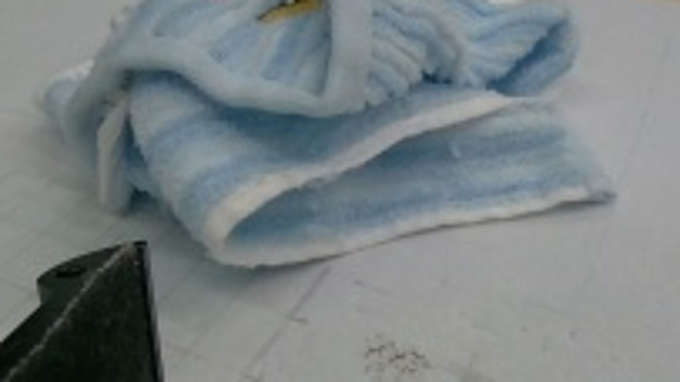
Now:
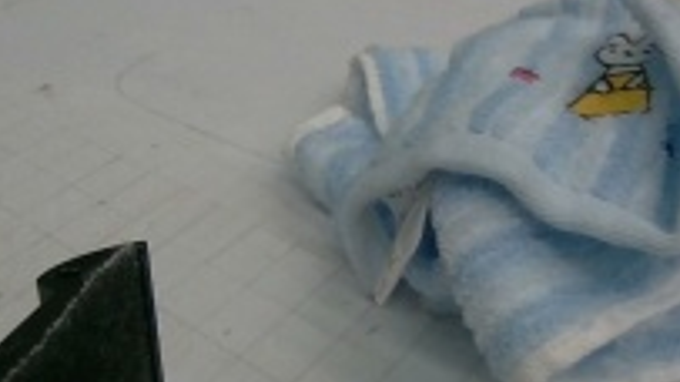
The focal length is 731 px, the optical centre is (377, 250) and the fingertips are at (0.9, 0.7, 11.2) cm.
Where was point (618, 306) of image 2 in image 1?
[295, 168]
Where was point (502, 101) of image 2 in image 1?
[187, 13]
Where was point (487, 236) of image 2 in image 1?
[173, 120]
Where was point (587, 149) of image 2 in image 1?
[260, 43]
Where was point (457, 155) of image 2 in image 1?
[139, 54]
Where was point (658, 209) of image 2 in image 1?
[317, 82]
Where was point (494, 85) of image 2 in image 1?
[183, 2]
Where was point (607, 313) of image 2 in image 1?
[282, 172]
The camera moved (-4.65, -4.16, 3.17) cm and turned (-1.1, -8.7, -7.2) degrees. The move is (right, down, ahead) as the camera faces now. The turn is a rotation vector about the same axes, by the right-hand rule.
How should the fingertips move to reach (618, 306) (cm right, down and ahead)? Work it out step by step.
Match in image 1: (295, 168)
Lens distortion: small
Corrected for the turn = (295, 168) rotated by (1.1, 8.7, 7.2) degrees = (418, 152)
Disparity in x = 418 - 618 = -200 px
Pixels from centre = 418 - 377 = 41 px
Depth = (focal length × move right - pixels from centre × move ahead) / disparity = (731 × (-4.65) - 41 × 3.17) / (-200) = (-3399.15 - 129.97) / (-200) = -3529.12 / (-200) = 17.6 cm
Right of the camera = (x - centre x) × depth / focal length = (618 - 377) × 17.6 / 731 = 5.8 cm
Down from the camera = (y - centre y) × depth / focal length = (306 - 250) × 17.6 / 731 = 1.3 cm
Offset = (right, down, depth) - fingertips = (5.8, 1.3, 17.6) - (0.9, 0.7, 11.2) = (4.9, 0.6, 6.4) cm
Is that point where the fingertips would close? no
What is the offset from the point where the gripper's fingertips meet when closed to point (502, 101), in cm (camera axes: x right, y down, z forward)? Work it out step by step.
Match in image 1: (187, 13)
Lens distortion: small
Corrected for the turn = (187, 13) rotated by (1.1, 8.7, 7.2) degrees = (332, -11)
Disparity in x = 332 - 502 = -170 px
Pixels from centre = 332 - 377 = -45 px
Depth = (focal length × move right - pixels from centre × move ahead) / disparity = (731 × (-4.65) - (-45) × 3.17) / (-170) = (-3399.15 - (-142.65)) / (-170) = -3256.5 / (-170) = 19.2 cm
Right of the camera = (x - centre x) × depth / focal length = (502 - 377) × 19.2 / 731 = 3.3 cm
Down from the camera = (y - centre y) × depth / focal length = (101 - 250) × 19.2 / 731 = -3.9 cm
Offset = (right, down, depth) - fingertips = (3.3, -3.9, 19.2) - (0.9, 0.7, 11.2) = (2.4, -4.6, 8.0) cm
Is that point where the fingertips would close? no
